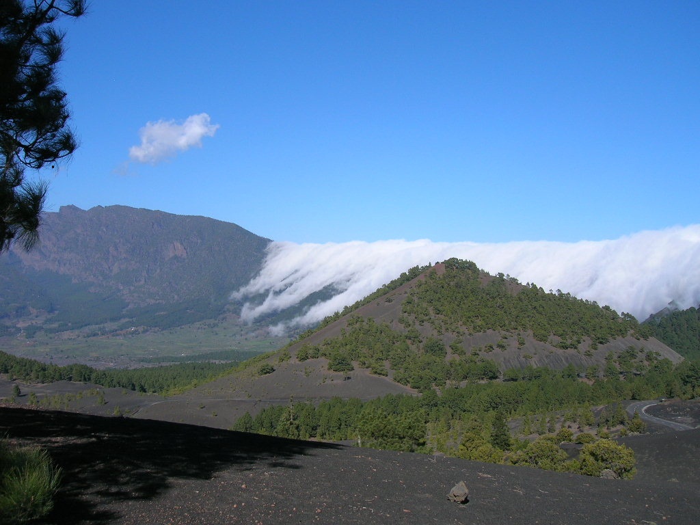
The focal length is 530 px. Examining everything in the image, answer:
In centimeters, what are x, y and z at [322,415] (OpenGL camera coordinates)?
(-315, -1747, -5994)

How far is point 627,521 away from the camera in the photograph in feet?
29.3

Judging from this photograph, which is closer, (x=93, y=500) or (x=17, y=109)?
(x=93, y=500)

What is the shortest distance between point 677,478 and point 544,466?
8.61 metres

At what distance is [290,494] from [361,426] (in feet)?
87.8

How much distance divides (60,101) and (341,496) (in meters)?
9.23

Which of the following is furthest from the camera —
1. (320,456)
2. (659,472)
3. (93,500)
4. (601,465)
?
(659,472)

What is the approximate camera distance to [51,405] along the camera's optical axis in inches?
2438

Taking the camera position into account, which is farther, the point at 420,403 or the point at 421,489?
the point at 420,403

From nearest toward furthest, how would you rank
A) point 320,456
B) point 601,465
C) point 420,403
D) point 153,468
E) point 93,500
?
point 93,500
point 153,468
point 320,456
point 601,465
point 420,403

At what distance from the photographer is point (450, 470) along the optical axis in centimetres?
1157

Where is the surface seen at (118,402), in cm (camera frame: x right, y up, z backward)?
(-3194, -1929, -7269)

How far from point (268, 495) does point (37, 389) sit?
8463 cm

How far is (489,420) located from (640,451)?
2569cm

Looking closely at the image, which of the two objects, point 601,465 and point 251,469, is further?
point 601,465

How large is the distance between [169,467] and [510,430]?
186 feet

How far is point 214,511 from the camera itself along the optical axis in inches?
253

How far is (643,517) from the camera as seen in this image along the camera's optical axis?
9.42 metres

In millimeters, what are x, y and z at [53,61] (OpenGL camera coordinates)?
(-5912, 4003, -10508)

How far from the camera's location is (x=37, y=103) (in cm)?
984

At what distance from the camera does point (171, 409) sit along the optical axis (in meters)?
68.2

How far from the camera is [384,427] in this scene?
32.1 m

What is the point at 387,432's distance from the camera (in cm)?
3192
